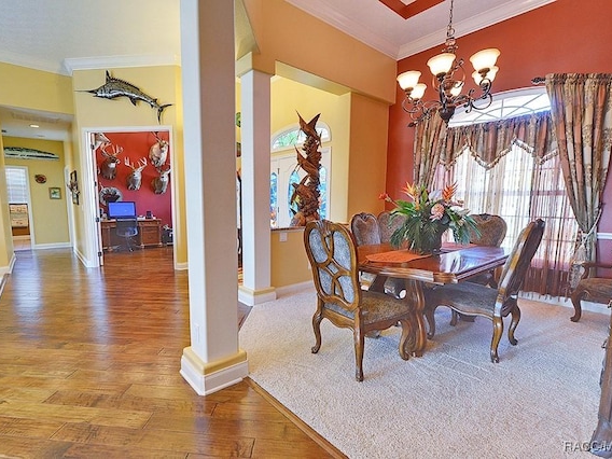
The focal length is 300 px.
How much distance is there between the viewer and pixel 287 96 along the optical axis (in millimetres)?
5656

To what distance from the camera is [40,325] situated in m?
2.86

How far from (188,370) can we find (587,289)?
3616 mm

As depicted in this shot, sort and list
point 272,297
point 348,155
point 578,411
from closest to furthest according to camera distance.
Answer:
point 578,411 → point 272,297 → point 348,155

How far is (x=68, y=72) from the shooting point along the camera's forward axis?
4998 mm

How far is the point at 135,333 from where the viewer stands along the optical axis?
108 inches

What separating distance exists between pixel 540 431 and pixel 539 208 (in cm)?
289

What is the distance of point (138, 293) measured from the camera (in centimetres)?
395

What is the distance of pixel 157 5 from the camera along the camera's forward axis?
348cm

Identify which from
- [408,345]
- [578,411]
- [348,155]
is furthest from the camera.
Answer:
[348,155]

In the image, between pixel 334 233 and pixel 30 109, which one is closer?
pixel 334 233

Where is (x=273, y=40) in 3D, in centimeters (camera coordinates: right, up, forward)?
(-37, 209, 336)

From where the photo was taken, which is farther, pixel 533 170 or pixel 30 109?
pixel 30 109

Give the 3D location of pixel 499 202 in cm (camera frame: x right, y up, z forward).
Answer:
(249, 35, 401)

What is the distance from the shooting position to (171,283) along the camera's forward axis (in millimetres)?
4441

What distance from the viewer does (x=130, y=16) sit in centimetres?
366

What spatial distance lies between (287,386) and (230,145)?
5.19ft

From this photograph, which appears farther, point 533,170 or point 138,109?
point 138,109

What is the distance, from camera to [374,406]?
1808 mm

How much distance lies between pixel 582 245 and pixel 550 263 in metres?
0.39

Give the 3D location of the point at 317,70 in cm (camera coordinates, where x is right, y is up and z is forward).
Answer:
(13, 199, 382)

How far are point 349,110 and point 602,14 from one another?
2.75 m

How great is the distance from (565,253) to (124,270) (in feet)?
20.8
